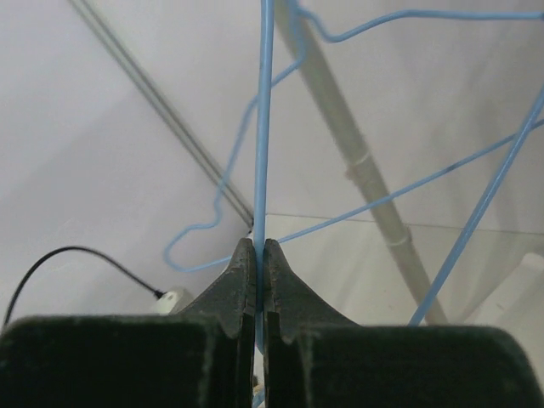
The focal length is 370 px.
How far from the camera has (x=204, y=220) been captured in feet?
3.143

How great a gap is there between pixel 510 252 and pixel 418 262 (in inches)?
10.87

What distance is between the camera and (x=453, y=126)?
0.496 metres

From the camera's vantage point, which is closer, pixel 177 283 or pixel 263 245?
pixel 263 245

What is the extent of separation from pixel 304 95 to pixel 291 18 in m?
0.383

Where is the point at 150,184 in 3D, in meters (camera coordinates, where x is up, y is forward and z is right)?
(0.047, 0.857, -0.286)

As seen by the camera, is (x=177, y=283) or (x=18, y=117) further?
(x=177, y=283)

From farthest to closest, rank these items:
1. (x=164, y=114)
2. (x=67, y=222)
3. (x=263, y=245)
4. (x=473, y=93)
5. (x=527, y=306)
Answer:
(x=164, y=114)
(x=67, y=222)
(x=527, y=306)
(x=473, y=93)
(x=263, y=245)

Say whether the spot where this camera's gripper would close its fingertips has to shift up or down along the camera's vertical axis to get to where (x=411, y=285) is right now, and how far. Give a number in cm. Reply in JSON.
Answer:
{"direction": "down", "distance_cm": 6.9}

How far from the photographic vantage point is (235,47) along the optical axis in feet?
1.990

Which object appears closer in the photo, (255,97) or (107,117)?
(255,97)

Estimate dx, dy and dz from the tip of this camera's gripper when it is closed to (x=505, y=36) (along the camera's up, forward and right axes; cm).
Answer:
(19.2, 23.6, 24.9)

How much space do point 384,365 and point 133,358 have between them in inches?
0.86

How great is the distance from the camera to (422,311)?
41.0 cm

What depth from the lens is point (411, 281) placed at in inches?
15.17

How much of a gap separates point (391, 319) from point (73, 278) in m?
0.627

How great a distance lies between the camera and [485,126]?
1.540 feet

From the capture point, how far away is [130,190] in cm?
82.7

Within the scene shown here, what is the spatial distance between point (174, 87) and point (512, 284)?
2.340 feet

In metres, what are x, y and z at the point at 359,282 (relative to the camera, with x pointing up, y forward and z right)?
(-0.142, 0.663, 0.157)

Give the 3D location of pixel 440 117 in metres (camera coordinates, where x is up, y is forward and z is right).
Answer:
(0.116, 0.497, 0.227)

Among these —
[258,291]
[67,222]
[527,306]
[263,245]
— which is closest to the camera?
[258,291]

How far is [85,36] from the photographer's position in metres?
0.746

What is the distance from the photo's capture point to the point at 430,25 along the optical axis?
41.6cm

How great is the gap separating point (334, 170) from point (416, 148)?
0.180m

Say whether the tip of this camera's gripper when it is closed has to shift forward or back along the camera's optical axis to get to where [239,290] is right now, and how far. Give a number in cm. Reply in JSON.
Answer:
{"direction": "back", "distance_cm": 5.8}

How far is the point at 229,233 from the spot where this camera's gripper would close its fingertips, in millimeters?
874
